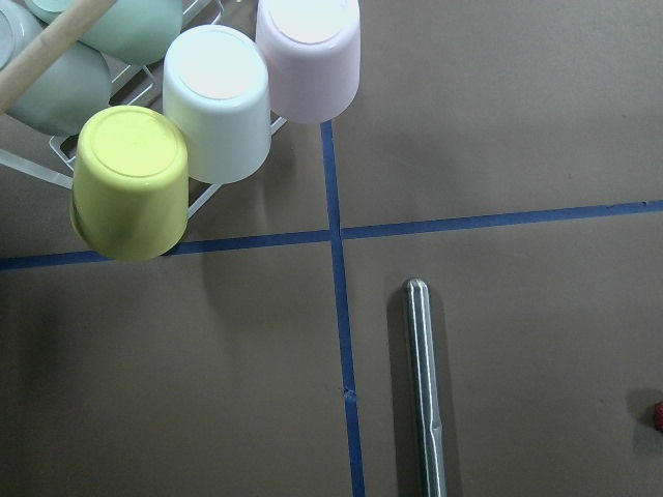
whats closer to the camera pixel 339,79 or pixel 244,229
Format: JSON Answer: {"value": "pixel 339,79"}
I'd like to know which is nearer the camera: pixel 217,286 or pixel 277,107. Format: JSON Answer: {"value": "pixel 277,107"}
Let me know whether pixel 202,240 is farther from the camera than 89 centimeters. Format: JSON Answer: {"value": false}
